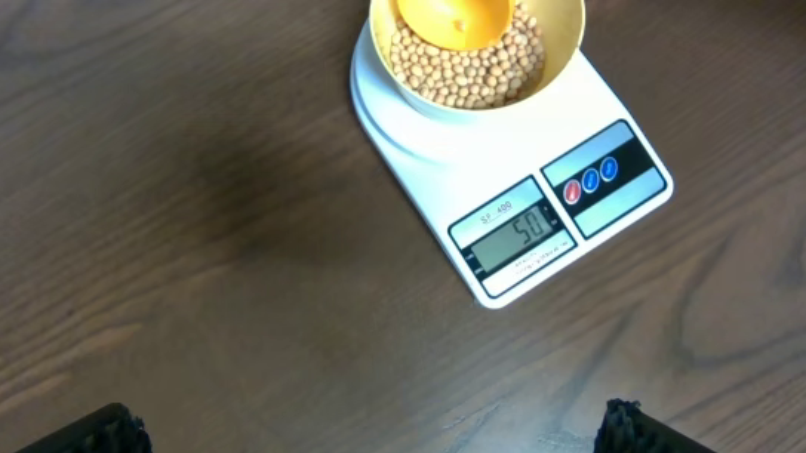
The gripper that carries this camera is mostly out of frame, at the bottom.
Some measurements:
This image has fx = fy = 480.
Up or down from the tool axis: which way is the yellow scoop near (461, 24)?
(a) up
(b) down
a
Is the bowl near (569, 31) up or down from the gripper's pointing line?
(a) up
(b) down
a
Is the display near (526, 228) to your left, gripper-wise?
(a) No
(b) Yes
a
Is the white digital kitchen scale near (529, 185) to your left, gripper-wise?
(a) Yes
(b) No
b
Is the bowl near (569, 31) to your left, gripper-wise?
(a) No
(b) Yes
a
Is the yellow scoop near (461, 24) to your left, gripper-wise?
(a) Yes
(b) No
b
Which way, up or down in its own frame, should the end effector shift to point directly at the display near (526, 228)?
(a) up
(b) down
b
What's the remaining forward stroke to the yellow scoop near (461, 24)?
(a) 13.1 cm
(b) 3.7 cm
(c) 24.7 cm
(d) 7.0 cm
c
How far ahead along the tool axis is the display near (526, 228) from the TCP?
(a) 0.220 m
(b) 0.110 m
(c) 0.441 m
a
